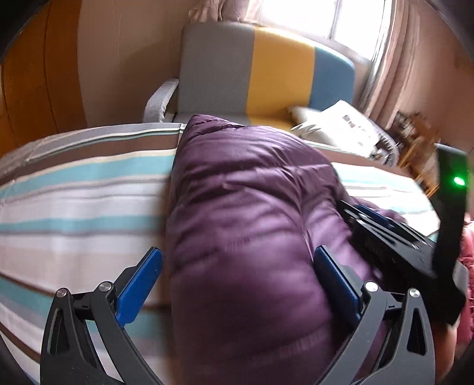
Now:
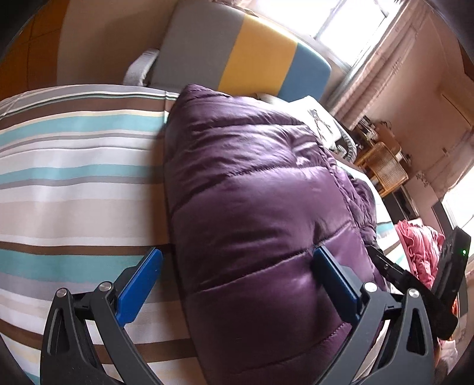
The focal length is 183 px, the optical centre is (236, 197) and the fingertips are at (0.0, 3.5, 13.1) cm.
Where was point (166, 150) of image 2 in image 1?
[172, 197]
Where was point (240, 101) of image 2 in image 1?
[249, 135]
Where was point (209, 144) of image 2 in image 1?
[207, 200]
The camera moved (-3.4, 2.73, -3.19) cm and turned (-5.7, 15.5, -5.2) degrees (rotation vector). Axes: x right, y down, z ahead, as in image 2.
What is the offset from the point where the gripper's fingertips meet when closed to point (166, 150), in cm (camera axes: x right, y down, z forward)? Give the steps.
In image 1: (172, 197)
Lens distortion: small
With the camera's turn undone = (172, 197) rotated by (5.7, -15.5, 5.2) degrees = (109, 168)
Disparity in x = 109 − 166 = -57 px
Pixels from centre = 109 − 236 = -127 px
Depth = (focal length × move right − pixels from centre × move ahead) / disparity = (183 × (-3.4) − (-127) × (-3.19)) / (-57) = (-622.2 − 405.13) / (-57) = -1027.33 / (-57) = 18.0 cm
Right of the camera ≈ -7.5 cm
Down from the camera ≈ -5.1 cm
Offset = (right, down, depth) − fingertips = (-7.5, -5.1, 18.0) − (0.0, 3.5, 13.1) = (-7.5, -8.6, 4.9) cm
Between the fingers? no
